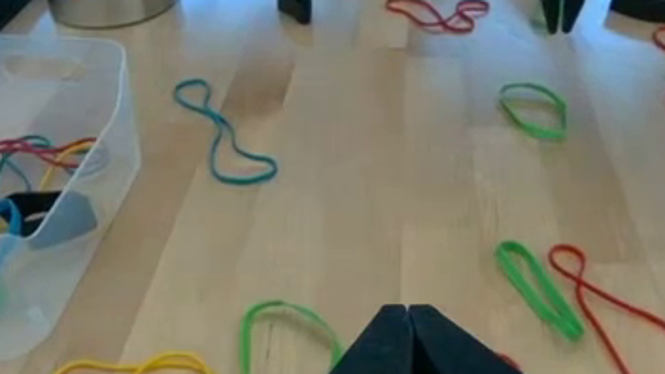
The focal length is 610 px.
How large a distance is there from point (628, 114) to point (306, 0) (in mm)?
300

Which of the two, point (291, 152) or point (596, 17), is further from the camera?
point (596, 17)

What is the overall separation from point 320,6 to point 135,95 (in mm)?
210

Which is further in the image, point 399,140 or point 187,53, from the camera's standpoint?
point 187,53

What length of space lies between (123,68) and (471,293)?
0.240m

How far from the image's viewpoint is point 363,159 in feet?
1.382

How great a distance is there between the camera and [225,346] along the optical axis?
1.008ft

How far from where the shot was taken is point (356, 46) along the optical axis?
0.543 meters

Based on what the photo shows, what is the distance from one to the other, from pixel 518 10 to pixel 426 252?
0.337 metres

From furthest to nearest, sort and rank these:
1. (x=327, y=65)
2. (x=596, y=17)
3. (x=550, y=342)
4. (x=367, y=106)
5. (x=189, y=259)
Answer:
(x=596, y=17), (x=327, y=65), (x=367, y=106), (x=189, y=259), (x=550, y=342)

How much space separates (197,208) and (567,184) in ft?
0.784

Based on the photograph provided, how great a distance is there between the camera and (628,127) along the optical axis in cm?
44.4

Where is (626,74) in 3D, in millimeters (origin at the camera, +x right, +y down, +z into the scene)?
(238, -91, 501)

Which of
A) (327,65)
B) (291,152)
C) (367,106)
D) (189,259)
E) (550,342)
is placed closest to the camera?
(550,342)

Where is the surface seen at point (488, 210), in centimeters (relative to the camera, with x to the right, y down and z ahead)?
(9.7, 1.5, 38.0)

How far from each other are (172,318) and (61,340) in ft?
0.189

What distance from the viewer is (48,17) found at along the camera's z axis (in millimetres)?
606

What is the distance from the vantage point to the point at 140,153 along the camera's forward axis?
0.427 metres

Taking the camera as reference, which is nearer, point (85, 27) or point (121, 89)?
point (121, 89)

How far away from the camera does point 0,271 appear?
275 mm

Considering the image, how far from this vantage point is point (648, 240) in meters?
0.359

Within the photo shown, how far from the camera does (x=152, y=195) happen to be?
1.304 ft

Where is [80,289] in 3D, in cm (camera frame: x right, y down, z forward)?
(-14.1, 5.8, 33.9)
